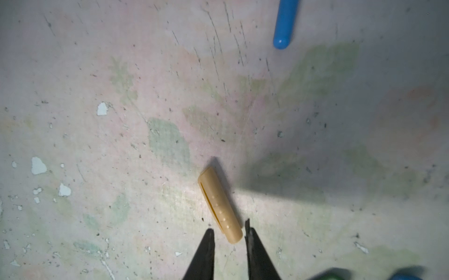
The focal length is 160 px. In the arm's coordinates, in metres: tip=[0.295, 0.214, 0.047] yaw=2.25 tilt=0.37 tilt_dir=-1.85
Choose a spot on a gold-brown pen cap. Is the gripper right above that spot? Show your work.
Gold-brown pen cap: pixel (219, 205)
Spot straight below the gripper: (236, 205)
Error right in the picture ≈ -0.013 m
Error up in the picture ≈ 0.001 m
Picture right, in the arm's axes = (cos(yaw), sin(yaw)) = (cos(2.25), sin(2.25)) = (-0.628, 0.778)
Picture up, in the arm's axes = (-sin(yaw), cos(yaw)) = (-0.778, -0.628)
Move = error right × picture right + error up × picture up = -0.013 × (-0.628, 0.778) + 0.001 × (-0.778, -0.628) = (0.007, -0.011) m
Target = tip + move = (0.295, 0.214) + (0.007, -0.011) = (0.302, 0.203) m
Distance to move = √(0.007² + (-0.011)²) = 0.013 m
Lined up (within 0.02 m)? 0.013 < 0.02, so yes
